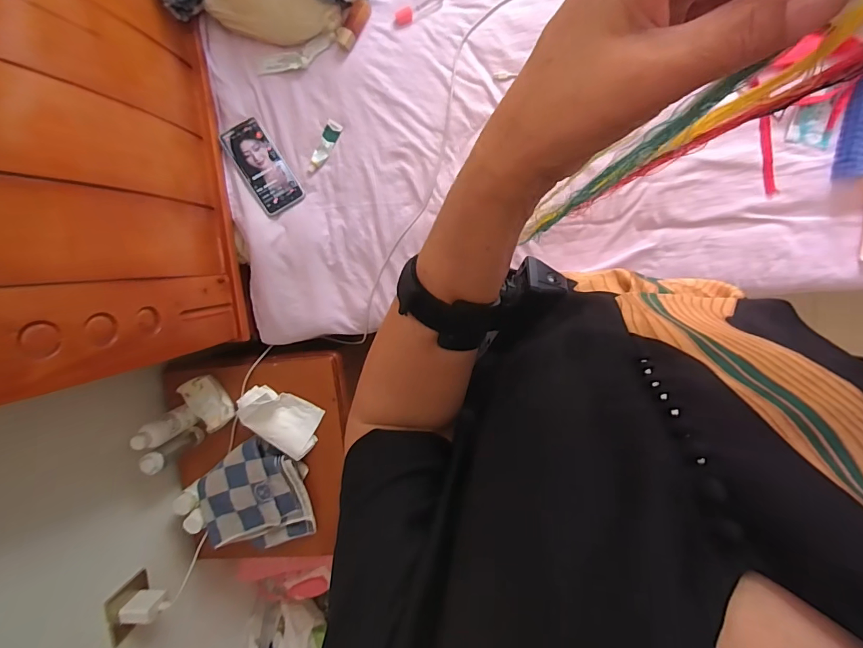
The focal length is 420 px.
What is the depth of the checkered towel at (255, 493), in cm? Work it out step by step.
Edges: (196, 493), (308, 493)
True span parallel to the image plane ≈ 22.3 cm
Apparent span = 308 - 196 = 112 px
Distance = focal length * true span / apparent span = 420 * 22.3 / 112 = 83.6 cm
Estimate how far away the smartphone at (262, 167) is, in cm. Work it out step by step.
Edges: (234, 126), (289, 208)
True span parallel to the image plane ≈ 17.7 cm
Apparent span = sqrt((289 - 234)^2 + (208 - 126)^2) = 99 px
Distance = focal length * true span / apparent span = 420 * 17.7 / 99 = 75.1 cm
